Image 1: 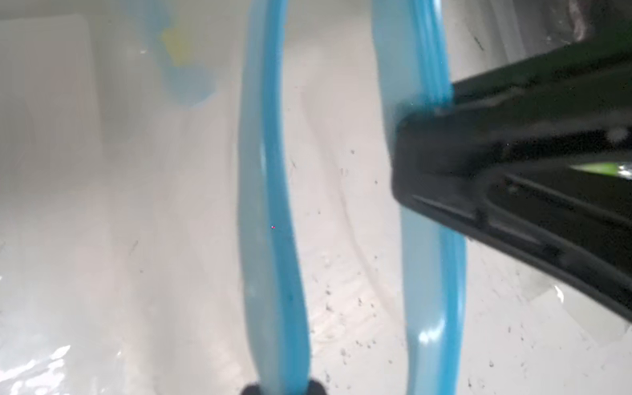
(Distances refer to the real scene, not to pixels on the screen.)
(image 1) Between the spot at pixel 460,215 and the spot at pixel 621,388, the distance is 26cm.
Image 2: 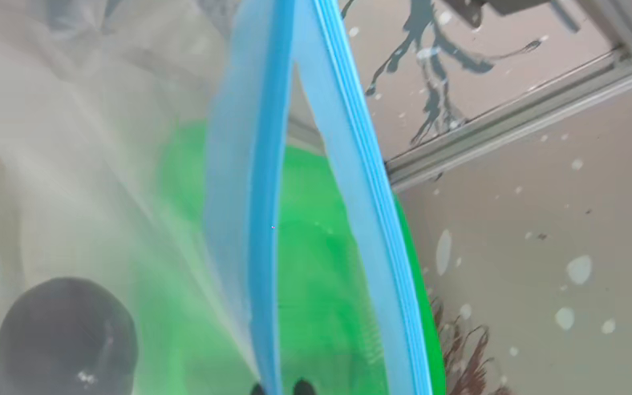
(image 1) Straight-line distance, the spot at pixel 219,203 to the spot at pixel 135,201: 3cm.
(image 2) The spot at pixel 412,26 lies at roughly 67cm from the camera.
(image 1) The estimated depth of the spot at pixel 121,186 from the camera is 20cm.
